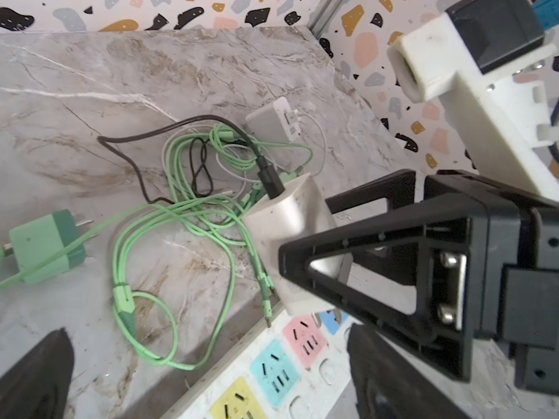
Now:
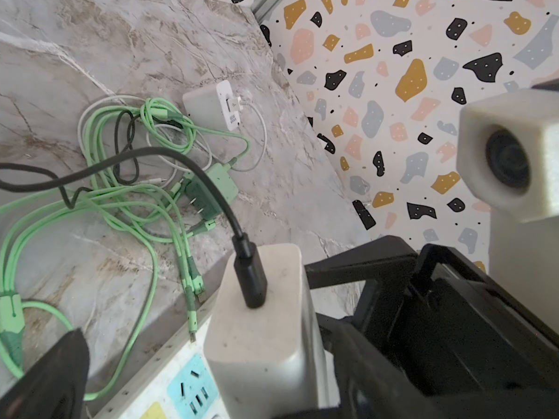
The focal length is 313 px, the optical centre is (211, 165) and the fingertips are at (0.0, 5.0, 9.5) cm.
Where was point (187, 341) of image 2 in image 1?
[265, 328]
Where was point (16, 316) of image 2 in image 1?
[129, 301]
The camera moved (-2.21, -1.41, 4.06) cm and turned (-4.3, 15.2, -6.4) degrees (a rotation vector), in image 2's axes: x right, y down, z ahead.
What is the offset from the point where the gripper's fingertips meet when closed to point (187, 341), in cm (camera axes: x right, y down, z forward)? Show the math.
Same point in image 1: (265, 328)
Lens distortion: small
Without the rotation = (265, 328) rotated by (4.3, -15.2, 6.4) degrees = (165, 299)
Shift in y = 299 - 341 = -42 px
Pixels from centre = 299 - 165 = 134 px
Depth = (focal length * move down - pixels from centre * move ahead) / shift = (313 * (-1.41) - 134 * 4.06) / (-42) = (-441.33 - 544.04) / (-42) = -985.37 / (-42) = 23.5 cm
Right of the camera ≈ -1.8 cm
Down from the camera ≈ 12.3 cm
From the fingertips = (right, down, depth) - fingertips = (-1.8, 12.3, 23.5) - (0.0, 5.0, 9.5) = (-1.8, 7.3, 14.0) cm
Between the fingers? no
